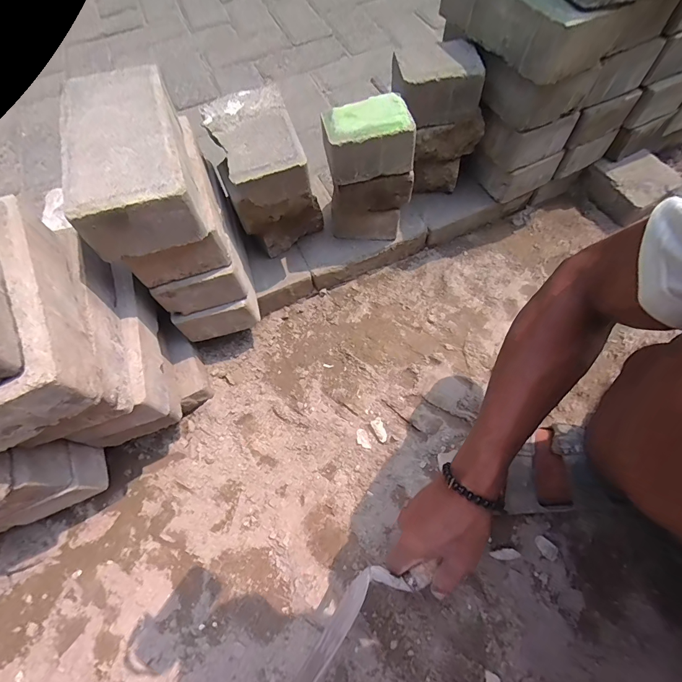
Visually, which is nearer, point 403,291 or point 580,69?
point 580,69

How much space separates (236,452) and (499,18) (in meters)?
0.640

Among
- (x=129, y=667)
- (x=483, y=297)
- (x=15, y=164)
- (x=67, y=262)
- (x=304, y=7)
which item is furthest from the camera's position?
(x=304, y=7)

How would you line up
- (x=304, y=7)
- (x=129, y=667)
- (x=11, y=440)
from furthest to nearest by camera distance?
(x=304, y=7), (x=129, y=667), (x=11, y=440)

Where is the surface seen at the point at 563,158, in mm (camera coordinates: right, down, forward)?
(353, -290, 582)

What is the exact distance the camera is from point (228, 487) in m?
0.507

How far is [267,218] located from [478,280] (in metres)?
0.355

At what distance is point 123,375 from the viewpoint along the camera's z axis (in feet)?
1.239

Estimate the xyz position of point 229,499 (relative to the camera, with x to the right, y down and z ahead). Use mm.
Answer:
(-152, 217, 501)

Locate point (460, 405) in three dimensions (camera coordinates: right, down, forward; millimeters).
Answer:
(174, 94, 532)

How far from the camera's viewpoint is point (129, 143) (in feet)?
1.132

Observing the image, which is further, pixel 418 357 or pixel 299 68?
pixel 299 68

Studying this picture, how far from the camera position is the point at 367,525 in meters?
0.463

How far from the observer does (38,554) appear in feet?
1.558

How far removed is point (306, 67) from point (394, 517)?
89.6 cm

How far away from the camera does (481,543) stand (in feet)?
1.094

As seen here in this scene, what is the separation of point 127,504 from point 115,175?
420 millimetres

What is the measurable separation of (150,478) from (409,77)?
630 millimetres

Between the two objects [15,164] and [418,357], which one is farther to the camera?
[15,164]

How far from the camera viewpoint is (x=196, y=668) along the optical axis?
0.421 metres

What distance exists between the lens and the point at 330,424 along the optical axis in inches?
20.62

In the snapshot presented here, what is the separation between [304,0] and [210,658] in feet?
4.334

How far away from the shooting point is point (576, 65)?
42.3cm
